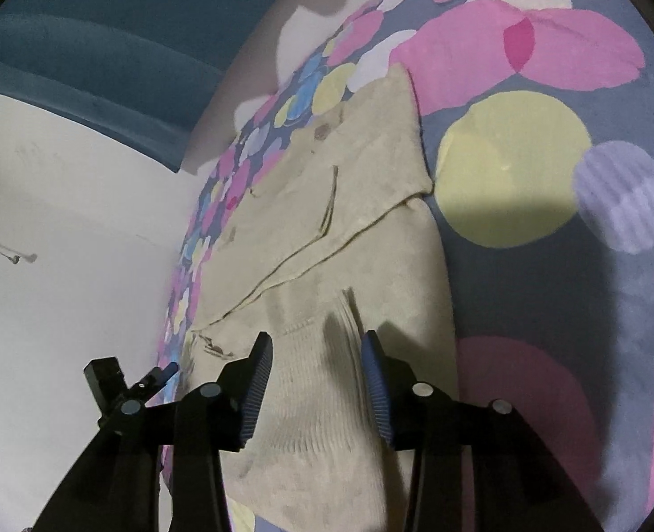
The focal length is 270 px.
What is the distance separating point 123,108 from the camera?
1.616ft

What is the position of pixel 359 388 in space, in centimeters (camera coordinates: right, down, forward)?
(1.7, 6.3, 12.9)

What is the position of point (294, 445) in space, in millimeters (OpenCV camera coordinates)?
(-19, 112, 144)

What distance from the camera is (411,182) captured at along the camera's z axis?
14.8cm

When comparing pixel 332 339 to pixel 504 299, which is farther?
pixel 332 339

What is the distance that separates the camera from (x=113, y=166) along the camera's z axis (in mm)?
792

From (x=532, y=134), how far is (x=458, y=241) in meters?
0.072

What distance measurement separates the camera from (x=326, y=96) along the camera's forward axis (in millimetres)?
336

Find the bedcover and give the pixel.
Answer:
(562, 182)

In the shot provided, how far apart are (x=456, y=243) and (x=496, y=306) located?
3.9 centimetres

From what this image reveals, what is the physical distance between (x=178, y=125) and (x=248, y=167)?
298 millimetres

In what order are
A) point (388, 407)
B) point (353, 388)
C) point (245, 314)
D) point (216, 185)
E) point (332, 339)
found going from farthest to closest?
point (216, 185) → point (245, 314) → point (332, 339) → point (353, 388) → point (388, 407)

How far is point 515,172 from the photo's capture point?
0.337ft

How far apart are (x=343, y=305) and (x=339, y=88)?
299 millimetres

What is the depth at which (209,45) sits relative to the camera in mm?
422

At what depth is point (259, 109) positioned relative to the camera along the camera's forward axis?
694 millimetres

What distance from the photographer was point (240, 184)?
55.2 cm

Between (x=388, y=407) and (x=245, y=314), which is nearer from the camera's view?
(x=388, y=407)
